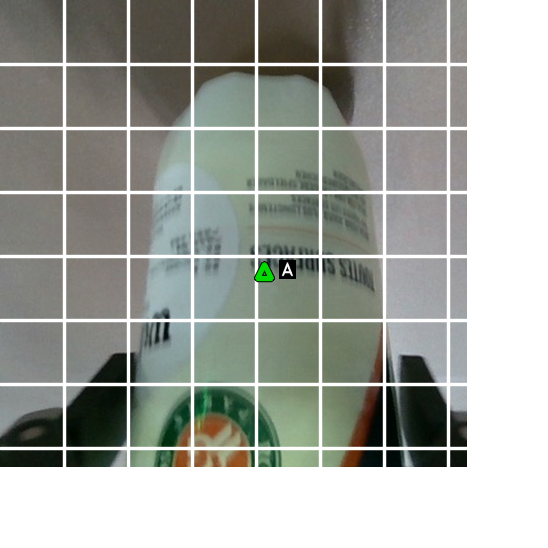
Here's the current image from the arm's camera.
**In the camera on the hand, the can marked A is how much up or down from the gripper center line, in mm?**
A correction of 48 mm up.

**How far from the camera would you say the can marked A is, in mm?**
The camera is 122 mm from the can marked A.

